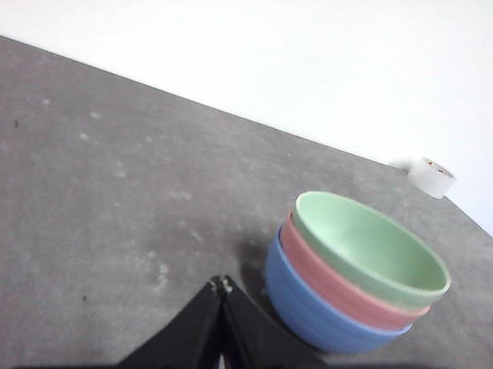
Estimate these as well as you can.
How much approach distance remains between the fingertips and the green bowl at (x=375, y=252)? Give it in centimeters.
27.1 centimeters or so.
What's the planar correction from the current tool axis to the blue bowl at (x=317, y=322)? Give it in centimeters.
The alignment correction needed for the blue bowl at (x=317, y=322) in the end effector's frame is 8.1 centimeters to the right and 13.4 centimeters down.
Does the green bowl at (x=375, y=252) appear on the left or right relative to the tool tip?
Going by the photo, right.
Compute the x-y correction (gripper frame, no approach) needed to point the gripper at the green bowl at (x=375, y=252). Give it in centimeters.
It's 16.8 centimeters to the right and 12.3 centimeters down.
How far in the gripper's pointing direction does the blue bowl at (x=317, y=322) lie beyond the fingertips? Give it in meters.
Around 0.165 meters forward.
